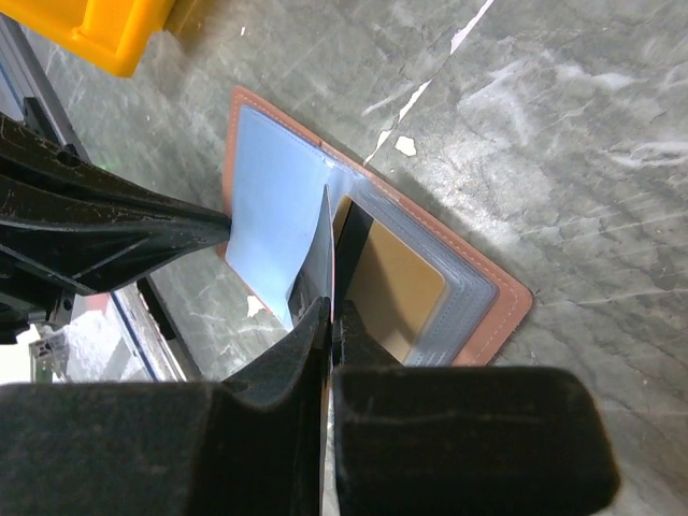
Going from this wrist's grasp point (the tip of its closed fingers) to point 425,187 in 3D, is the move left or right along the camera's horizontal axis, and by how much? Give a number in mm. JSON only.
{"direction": "right", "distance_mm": 29}

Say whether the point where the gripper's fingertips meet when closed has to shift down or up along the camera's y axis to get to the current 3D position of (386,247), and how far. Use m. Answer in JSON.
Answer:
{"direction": "up", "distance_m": 0.019}

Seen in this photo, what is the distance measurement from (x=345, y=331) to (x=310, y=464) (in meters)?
0.045

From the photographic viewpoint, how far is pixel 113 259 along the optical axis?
213 millimetres

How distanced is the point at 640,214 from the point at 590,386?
5.5cm

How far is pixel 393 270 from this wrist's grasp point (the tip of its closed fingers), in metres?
0.022

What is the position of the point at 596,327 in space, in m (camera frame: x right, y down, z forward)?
(0.072, 0.021, 0.124)

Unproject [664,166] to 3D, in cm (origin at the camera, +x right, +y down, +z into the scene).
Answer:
(7.8, -2.2, 10.4)

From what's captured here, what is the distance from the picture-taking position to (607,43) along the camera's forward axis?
10.5 cm

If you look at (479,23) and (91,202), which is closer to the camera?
(479,23)

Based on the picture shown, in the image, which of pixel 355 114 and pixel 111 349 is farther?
pixel 111 349

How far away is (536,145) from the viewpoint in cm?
12.3

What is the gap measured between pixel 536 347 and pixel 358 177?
88 mm

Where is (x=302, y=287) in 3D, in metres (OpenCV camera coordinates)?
(-0.022, 0.015, 0.191)

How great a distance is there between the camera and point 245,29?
195mm

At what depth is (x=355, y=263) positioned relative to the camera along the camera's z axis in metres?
0.167

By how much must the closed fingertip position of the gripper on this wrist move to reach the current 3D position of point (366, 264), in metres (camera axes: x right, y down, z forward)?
(0.008, -0.013, 0.014)

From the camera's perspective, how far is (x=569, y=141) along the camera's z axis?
0.117 meters

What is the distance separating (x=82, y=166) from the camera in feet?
0.622

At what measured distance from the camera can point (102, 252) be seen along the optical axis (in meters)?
0.207

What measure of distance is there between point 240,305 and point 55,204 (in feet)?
0.372

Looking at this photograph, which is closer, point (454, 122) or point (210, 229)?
point (454, 122)

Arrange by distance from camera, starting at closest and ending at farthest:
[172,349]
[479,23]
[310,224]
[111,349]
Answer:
[479,23], [310,224], [172,349], [111,349]

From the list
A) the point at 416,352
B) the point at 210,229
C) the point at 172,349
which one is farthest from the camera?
the point at 172,349

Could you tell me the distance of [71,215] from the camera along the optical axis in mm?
180

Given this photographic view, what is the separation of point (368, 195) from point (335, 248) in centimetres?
2.5
